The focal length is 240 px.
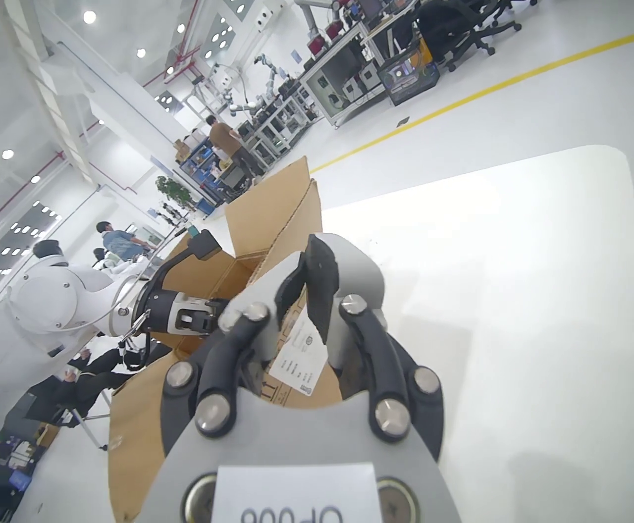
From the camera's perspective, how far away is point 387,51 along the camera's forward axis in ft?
8.136

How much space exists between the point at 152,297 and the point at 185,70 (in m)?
7.254

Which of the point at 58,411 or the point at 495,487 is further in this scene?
the point at 58,411

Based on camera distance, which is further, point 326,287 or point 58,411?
point 58,411

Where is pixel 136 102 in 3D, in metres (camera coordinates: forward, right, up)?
(4.317, -3.168, 2.920)

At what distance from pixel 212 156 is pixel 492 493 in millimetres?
5708

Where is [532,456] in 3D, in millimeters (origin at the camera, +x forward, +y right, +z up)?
(204, 226, -196)

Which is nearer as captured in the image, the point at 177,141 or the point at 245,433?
the point at 245,433

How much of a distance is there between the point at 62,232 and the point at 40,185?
1.097 metres

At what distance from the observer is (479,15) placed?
1751 millimetres

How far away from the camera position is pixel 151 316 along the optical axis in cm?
29.7

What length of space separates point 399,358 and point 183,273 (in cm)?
40.9

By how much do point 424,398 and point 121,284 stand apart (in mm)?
350

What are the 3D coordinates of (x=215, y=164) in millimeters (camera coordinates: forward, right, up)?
(5056, -1907, 1960)

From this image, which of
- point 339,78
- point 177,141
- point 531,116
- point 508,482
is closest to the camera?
point 508,482

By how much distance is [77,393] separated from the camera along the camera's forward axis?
1.835 meters

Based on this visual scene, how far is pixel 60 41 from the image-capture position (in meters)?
2.989

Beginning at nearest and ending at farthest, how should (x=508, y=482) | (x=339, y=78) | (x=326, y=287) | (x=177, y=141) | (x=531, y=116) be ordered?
(x=326, y=287) < (x=508, y=482) < (x=531, y=116) < (x=339, y=78) < (x=177, y=141)

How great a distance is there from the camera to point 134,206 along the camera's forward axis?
576.2 cm

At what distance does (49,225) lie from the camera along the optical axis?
5.019 m

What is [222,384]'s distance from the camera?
6.2 centimetres

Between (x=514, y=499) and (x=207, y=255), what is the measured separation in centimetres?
43.4

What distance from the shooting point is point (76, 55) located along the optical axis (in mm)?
3292
